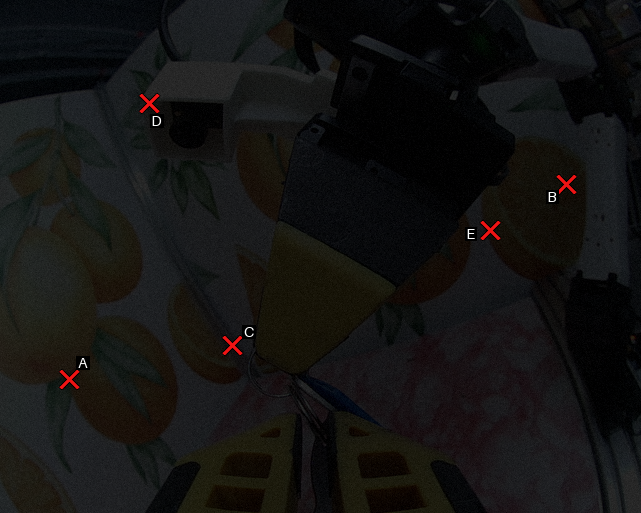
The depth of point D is 116mm.
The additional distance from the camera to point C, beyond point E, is 279mm.
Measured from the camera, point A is 461mm away.
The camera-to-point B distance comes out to 485mm.
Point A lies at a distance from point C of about 457mm.
